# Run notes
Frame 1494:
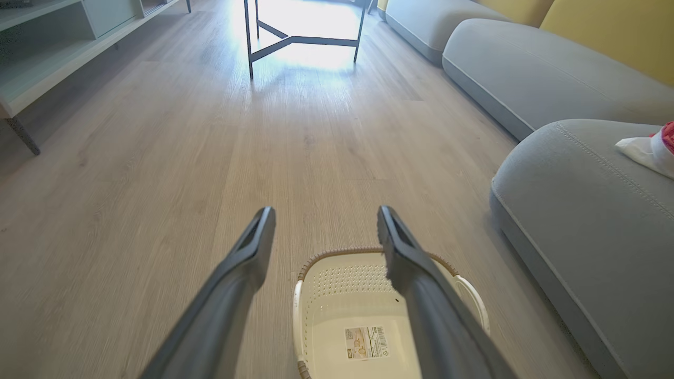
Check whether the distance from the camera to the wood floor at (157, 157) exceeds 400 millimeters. Yes
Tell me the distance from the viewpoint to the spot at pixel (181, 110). 1049 millimeters
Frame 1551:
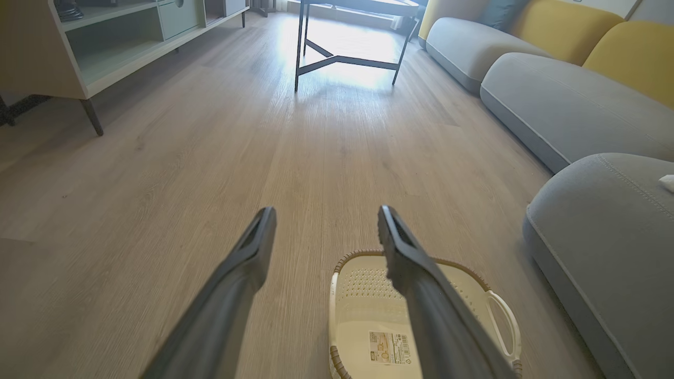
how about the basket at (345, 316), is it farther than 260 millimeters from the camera Yes
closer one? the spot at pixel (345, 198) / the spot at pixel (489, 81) The spot at pixel (345, 198)
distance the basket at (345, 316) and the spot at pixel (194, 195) 546 millimeters
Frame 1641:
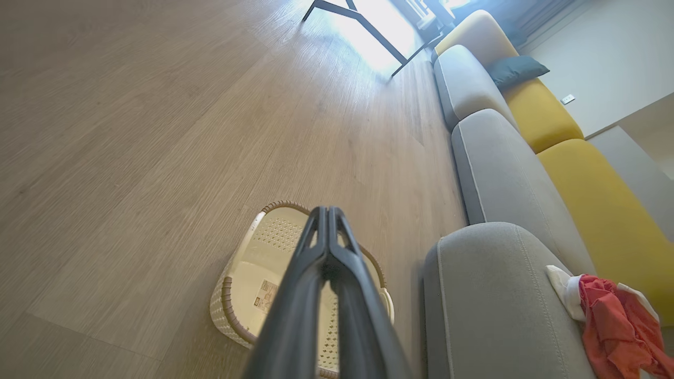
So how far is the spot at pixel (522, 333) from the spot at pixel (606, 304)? 170 millimeters
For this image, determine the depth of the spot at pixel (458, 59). 2275 millimeters
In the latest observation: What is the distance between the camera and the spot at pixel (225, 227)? 539 millimeters
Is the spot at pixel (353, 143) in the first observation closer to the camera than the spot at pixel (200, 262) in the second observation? No
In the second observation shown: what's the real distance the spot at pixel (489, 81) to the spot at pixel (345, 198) 1385 millimeters
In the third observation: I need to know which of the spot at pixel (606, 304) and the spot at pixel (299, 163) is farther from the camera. The spot at pixel (299, 163)
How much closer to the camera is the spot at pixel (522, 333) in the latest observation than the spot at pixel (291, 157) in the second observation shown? 449 millimeters
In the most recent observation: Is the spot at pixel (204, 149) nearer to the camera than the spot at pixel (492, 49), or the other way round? The spot at pixel (204, 149)
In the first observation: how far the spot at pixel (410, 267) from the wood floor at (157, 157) 981 millimeters
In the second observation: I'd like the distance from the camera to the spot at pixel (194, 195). 759 millimeters
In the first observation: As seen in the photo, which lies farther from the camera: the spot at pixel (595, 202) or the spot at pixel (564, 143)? The spot at pixel (564, 143)
